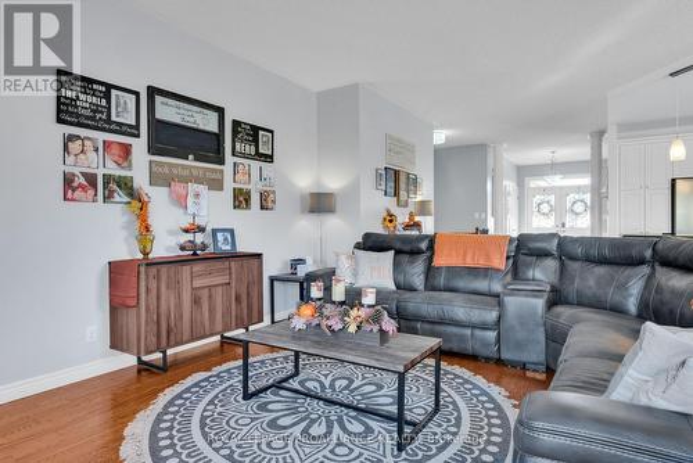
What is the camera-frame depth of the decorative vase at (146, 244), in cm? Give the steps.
Edges: (145, 233), (145, 258)
Real span across the view ≈ 19.3 cm
Span in the image = 258 - 233 = 25 px
Focal length ≈ 410 px
Depth = focal length × real span / span in the image = 410 × 19.3 / 25 = 316.5 cm
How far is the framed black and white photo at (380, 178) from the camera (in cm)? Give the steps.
Edges: (380, 168), (379, 191)
Real span across the view ≈ 30.4 cm
Span in the image = √((380 - 379)² + (191 - 168)²) = 23 px
Depth = focal length × real span / span in the image = 410 × 30.4 / 23 = 541.9 cm
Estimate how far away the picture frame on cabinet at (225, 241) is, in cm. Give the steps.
Edges: (211, 239), (236, 239)
Real span across the view ≈ 22.7 cm
Span in the image = 236 - 211 = 25 px
Depth = focal length × real span / span in the image = 410 × 22.7 / 25 = 372.3 cm
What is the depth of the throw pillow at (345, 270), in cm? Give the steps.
Edges: (347, 252), (347, 284)
Real span across the view ≈ 30.8 cm
Span in the image = 284 - 252 = 32 px
Depth = focal length × real span / span in the image = 410 × 30.8 / 32 = 394.6 cm
